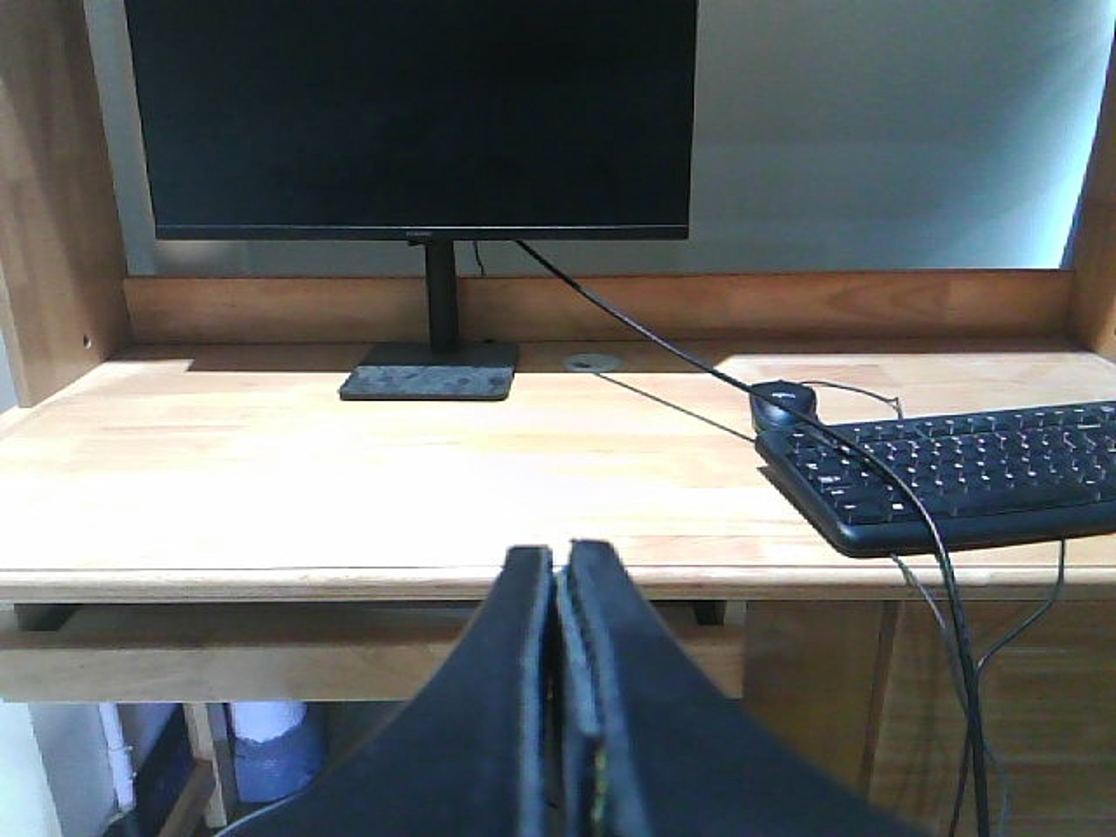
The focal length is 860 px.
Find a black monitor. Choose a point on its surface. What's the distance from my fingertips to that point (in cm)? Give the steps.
Where the fingertips would meet: at (561, 604), depth ≈ 12.0 cm
Black monitor: at (410, 114), depth ≈ 83.0 cm
Ahead = object depth − fingertip depth = 83.0 − 12.0 = 71.0 cm
Right of the fingertips ≈ -14.4 cm
Down from the fingertips ≈ -29.3 cm
Distance = √(ahead² + right² + down²) = √(71.0² + (-14.4)² + (-29.3)²) = 78.1 cm
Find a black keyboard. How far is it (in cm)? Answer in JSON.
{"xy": [951, 473], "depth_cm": 63.9}
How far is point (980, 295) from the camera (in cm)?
104.5
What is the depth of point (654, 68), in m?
0.809
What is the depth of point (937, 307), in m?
1.050
